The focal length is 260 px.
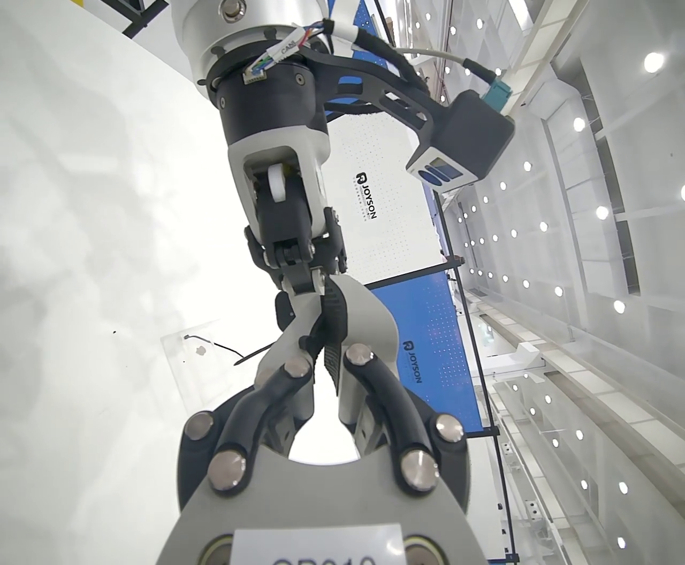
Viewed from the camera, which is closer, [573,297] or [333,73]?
[333,73]

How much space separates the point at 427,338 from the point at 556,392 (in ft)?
16.80

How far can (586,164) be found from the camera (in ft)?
12.52

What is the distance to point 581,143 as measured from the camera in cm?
378.1

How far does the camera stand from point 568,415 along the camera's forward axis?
4727 mm

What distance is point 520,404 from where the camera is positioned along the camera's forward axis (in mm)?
6171

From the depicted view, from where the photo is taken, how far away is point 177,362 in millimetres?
269

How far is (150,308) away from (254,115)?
0.728 ft

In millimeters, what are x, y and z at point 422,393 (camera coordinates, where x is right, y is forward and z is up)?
(652, 2015, -867)

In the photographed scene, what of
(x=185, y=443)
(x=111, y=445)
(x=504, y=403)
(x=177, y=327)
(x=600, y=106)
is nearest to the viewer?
(x=185, y=443)

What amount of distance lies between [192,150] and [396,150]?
66.21 inches

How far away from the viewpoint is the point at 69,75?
214 millimetres

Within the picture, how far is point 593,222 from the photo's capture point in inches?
159.25

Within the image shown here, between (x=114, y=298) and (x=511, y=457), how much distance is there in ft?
23.96

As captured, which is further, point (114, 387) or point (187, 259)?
point (187, 259)

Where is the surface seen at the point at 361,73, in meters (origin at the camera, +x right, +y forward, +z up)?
(0.014, 0.145, 0.121)

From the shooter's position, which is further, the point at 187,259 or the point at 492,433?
the point at 492,433

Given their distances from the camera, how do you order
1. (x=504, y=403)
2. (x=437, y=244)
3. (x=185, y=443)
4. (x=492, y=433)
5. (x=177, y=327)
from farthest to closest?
(x=504, y=403) → (x=492, y=433) → (x=437, y=244) → (x=177, y=327) → (x=185, y=443)

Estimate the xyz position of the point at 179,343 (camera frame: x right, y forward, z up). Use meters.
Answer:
(-0.169, 0.275, -0.066)

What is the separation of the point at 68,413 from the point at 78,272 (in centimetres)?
10.8

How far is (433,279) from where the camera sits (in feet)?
5.97

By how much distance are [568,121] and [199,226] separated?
583.3 cm

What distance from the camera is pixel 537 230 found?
5.46 metres
